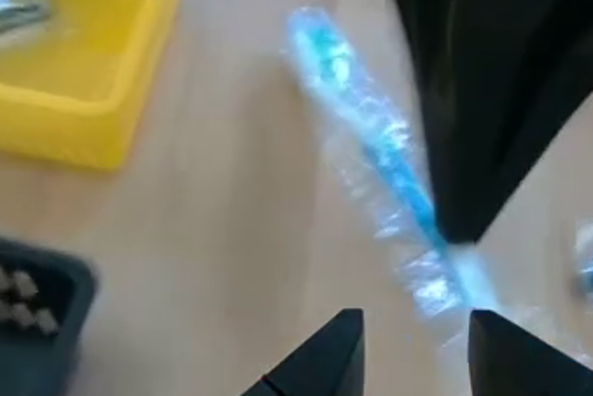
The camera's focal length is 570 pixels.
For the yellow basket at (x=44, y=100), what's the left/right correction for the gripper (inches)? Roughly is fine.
4 inches to the left
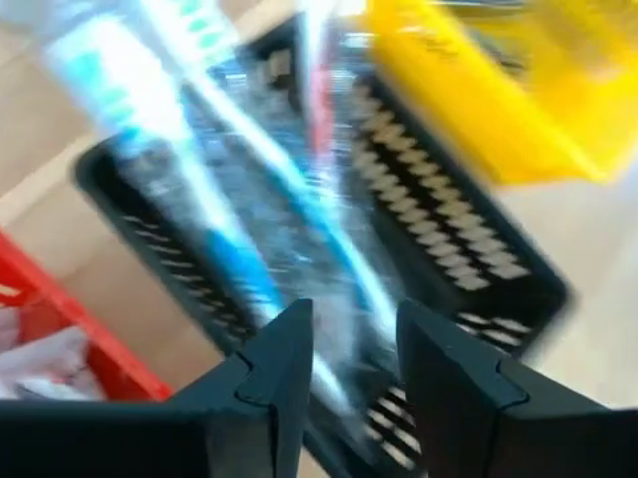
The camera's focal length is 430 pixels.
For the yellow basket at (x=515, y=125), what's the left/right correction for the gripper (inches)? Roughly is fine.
3 inches to the right
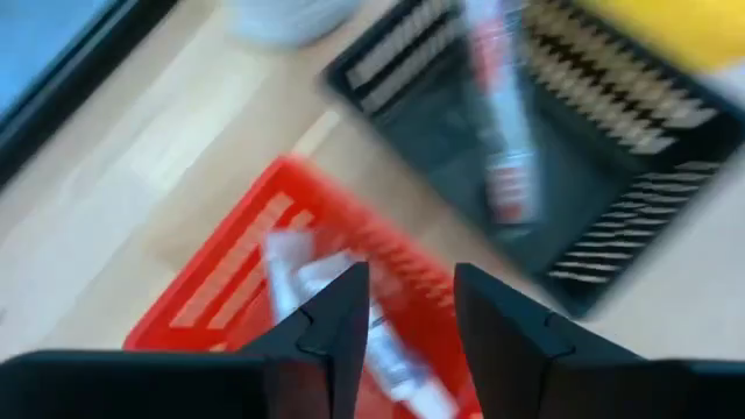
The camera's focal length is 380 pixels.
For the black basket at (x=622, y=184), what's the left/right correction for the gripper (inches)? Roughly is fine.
5 inches to the right
